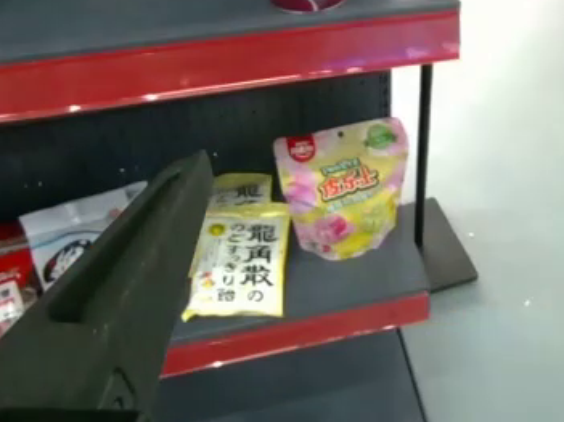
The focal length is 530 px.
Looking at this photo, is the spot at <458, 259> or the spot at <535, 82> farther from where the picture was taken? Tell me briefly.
The spot at <535, 82>, I'd say.
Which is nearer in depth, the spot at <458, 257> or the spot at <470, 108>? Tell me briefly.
I'd say the spot at <458, 257>.
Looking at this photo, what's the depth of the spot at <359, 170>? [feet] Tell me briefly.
Close to 2.3 ft.
